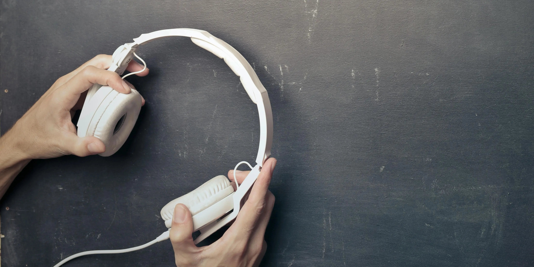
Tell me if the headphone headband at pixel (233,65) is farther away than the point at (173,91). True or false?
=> false
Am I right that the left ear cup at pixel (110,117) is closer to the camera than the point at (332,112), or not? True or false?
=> true
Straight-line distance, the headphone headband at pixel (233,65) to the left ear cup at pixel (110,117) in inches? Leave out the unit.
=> 5.6
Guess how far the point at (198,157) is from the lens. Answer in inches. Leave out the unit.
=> 18.4
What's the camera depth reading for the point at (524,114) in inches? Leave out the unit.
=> 17.2
